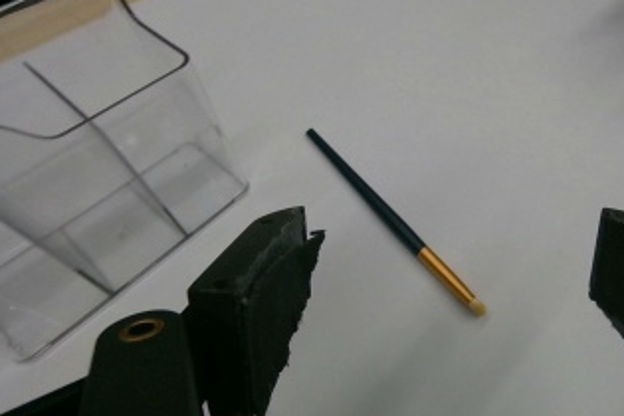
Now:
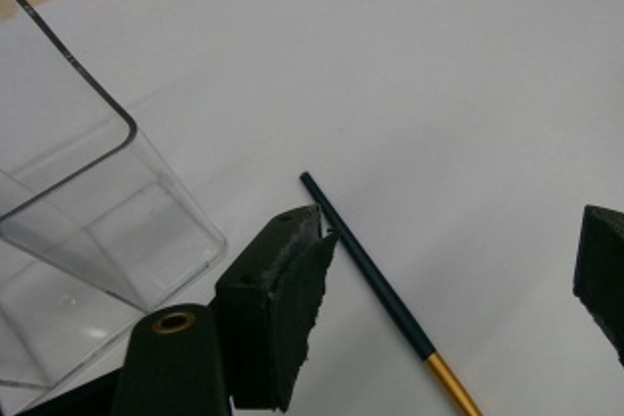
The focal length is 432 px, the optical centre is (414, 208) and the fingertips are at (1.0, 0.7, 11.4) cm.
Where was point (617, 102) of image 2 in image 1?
[565, 63]
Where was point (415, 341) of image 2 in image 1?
[407, 240]
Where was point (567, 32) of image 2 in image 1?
[521, 15]
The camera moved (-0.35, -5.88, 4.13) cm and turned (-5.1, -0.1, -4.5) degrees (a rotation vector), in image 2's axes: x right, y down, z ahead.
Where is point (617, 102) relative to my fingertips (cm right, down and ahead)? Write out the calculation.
Match in image 1: (565, 63)
Lens distortion: small
Without the rotation = (565, 63) rotated by (5.1, 0.1, 4.5) degrees = (584, 32)
Parallax in y = 32 - 102 = -70 px
Pixels from centre = 32 - 208 = -176 px
Depth = (focal length * move down - pixels from centre * move ahead) / parallax = (432 * (-5.88) - (-176) * 4.13) / (-70) = (-2540.16 - (-726.88)) / (-70) = -1813.28 / (-70) = 25.9 cm
Right of the camera = (x - centre x) * depth / focal length = (617 - 414) * 25.9 / 432 = 12.2 cm
Down from the camera = (y - centre y) * depth / focal length = (102 - 208) * 25.9 / 432 = -6.4 cm
From the fingertips = (right, down, depth) - fingertips = (12.2, -6.4, 25.9) - (1.0, 0.7, 11.4) = (11.2, -7.1, 14.5) cm
Would closing now pinch that exact spot? no
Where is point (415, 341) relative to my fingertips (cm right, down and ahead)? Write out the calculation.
Match in image 1: (407, 240)
Lens distortion: small
Without the rotation = (407, 240) rotated by (5.1, 0.1, 4.5) degrees = (407, 201)
Parallax in y = 201 - 341 = -140 px
Pixels from centre = 201 - 208 = -7 px
Depth = (focal length * move down - pixels from centre * move ahead) / parallax = (432 * (-5.88) - (-7) * 4.13) / (-140) = (-2540.16 - (-28.91)) / (-140) = -2511.25 / (-140) = 17.9 cm
Right of the camera = (x - centre x) * depth / focal length = (415 - 414) * 17.9 / 432 = 0.0 cm
Down from the camera = (y - centre y) * depth / focal length = (341 - 208) * 17.9 / 432 = 5.5 cm
From the fingertips = (right, down, depth) - fingertips = (0.0, 5.5, 17.9) - (1.0, 0.7, 11.4) = (-1.0, 4.8, 6.5) cm
Would closing now pinch that exact spot? no
